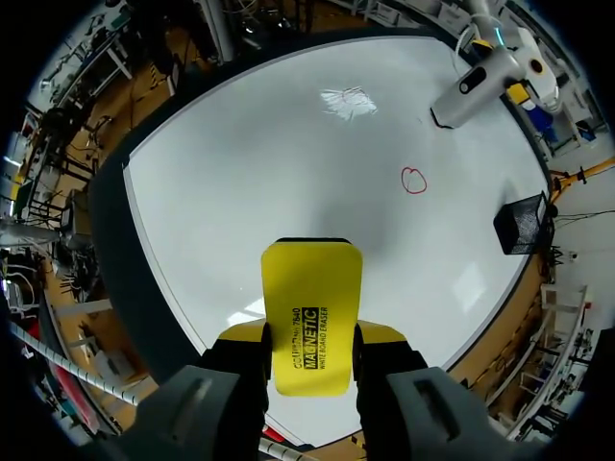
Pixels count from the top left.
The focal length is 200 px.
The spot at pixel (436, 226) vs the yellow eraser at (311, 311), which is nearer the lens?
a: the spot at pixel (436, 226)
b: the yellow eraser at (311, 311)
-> b
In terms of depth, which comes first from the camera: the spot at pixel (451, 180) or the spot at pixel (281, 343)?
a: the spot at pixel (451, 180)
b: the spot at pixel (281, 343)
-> b
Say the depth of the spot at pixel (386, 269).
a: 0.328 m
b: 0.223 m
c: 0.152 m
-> b
